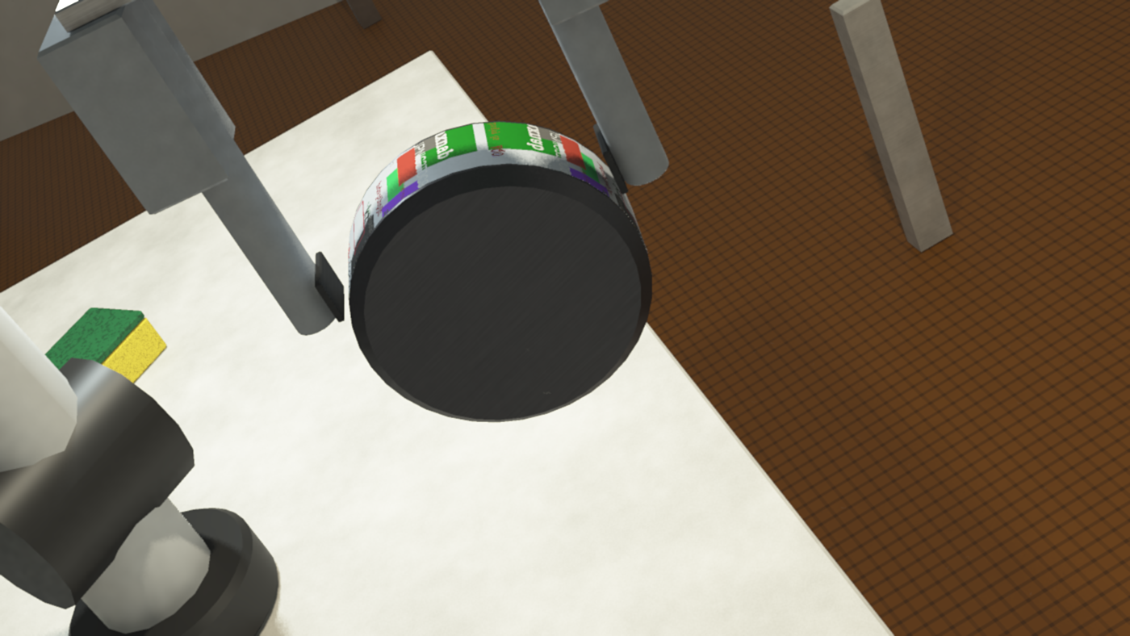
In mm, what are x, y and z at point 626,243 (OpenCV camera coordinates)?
(17, -20, 390)

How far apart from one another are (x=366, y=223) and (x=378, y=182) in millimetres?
15

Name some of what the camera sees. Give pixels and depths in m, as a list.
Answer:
- can (496, 273): 0.390 m

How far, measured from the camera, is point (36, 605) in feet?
2.89

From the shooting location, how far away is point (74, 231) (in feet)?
12.47

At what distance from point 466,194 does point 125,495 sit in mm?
415

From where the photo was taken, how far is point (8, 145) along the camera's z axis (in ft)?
14.89

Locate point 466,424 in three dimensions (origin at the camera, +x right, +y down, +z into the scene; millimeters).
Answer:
(-58, 63, 845)

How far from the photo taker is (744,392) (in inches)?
88.20

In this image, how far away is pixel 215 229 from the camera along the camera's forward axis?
1185mm

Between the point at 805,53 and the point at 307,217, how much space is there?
6.598ft

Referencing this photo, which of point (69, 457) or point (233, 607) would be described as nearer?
point (69, 457)

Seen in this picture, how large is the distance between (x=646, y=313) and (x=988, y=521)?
5.139 ft

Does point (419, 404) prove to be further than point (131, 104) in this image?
Yes

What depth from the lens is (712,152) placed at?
2816 millimetres

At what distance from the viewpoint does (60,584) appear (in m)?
0.70

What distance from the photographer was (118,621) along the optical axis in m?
0.76

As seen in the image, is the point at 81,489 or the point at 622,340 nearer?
the point at 622,340
